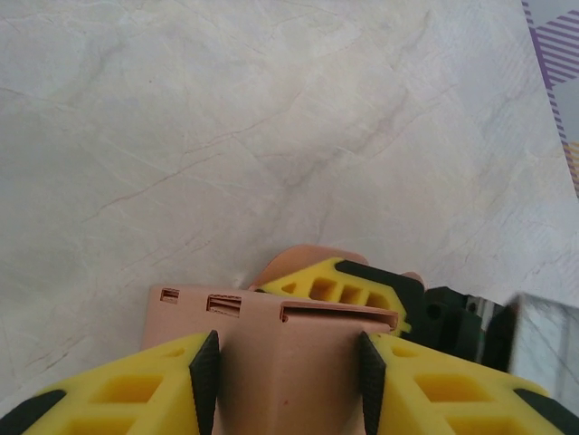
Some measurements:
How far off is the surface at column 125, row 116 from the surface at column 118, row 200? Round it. 4 centimetres.
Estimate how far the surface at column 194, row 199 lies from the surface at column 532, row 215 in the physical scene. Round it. 39 centimetres.
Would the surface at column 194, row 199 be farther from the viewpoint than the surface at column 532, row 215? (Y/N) N.
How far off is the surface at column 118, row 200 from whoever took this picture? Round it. 15 centimetres.
